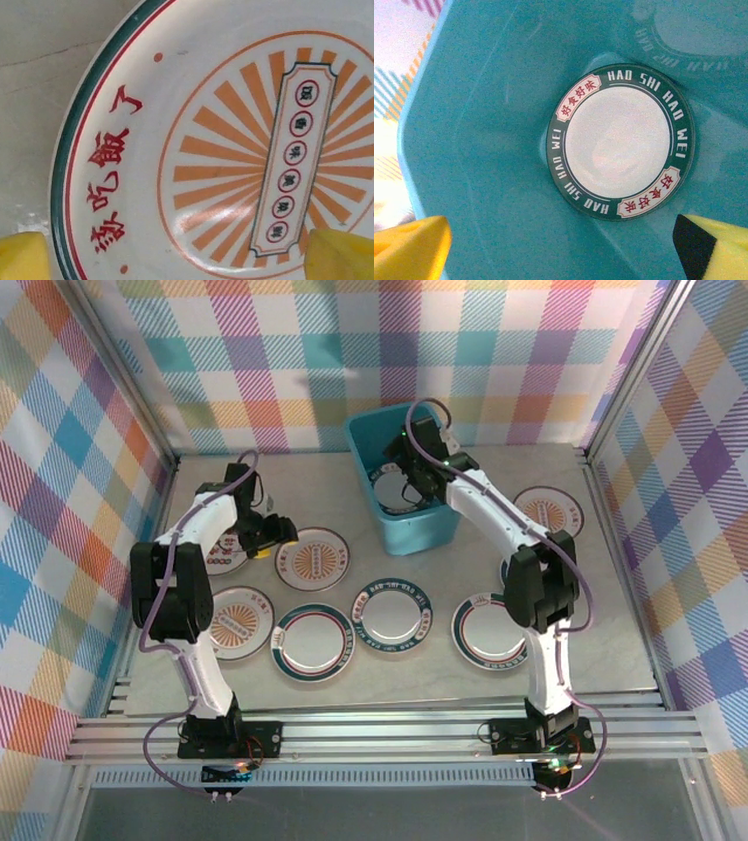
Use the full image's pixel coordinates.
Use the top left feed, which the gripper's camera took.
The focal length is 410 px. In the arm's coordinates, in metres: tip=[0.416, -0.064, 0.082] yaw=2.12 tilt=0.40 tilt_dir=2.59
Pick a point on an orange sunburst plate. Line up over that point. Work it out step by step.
Orange sunburst plate: pixel (282, 138)
Going straight down, the gripper lands at: (121, 161)
Offset right in the image ≈ 0.068 m
Offset up in the image ≈ -0.003 m
Image right, in the arm's axes = (cos(yaw), sin(yaw)) = (cos(2.12), sin(2.12)) = (-0.522, 0.853)
Image up, in the arm's axes = (-sin(yaw), cos(yaw)) = (-0.853, -0.522)
Move = offset right × image right + offset up × image up = 0.068 × (-0.522, 0.853) + (-0.003) × (-0.853, -0.522) = (-0.033, 0.060) m
Goal = tip + move = (0.416, -0.064) + (-0.033, 0.060) = (0.383, -0.004) m
Distance to move = √((-0.033)² + 0.060²) = 0.068 m
Lined up before the move (within 0.02 m)? 0.068 ≥ 0.02, so no
